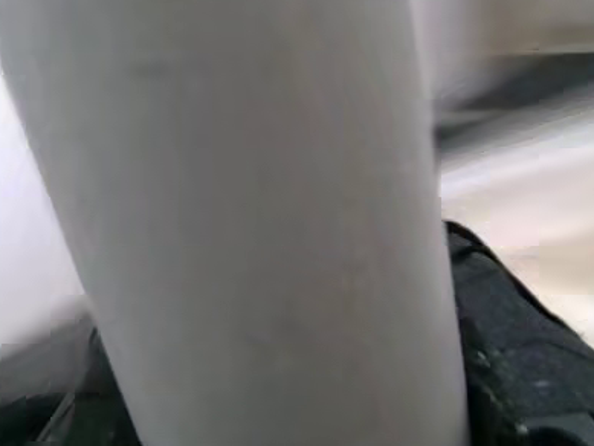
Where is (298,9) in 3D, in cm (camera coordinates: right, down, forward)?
(0.0, -1.7, 4.9)

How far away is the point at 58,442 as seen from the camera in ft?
0.195

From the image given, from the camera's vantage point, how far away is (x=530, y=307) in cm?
7.0

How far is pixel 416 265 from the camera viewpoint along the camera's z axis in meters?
0.054

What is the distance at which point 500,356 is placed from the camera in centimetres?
6.2

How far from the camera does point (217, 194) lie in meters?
0.050

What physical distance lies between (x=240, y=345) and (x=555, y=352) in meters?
0.032

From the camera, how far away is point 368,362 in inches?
2.08

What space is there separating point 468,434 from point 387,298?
0.020m

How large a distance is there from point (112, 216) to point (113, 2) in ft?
0.056

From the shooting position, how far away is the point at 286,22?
0.049 metres

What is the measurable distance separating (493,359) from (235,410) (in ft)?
0.086

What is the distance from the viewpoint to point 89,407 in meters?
0.062

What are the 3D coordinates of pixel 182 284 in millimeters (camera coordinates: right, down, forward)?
(-9, 5, 51)

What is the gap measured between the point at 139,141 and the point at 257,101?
0.033ft

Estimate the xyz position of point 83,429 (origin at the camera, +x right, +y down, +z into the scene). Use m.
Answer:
(-0.021, 0.020, 0.060)

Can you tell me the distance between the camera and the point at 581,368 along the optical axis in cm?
6.2
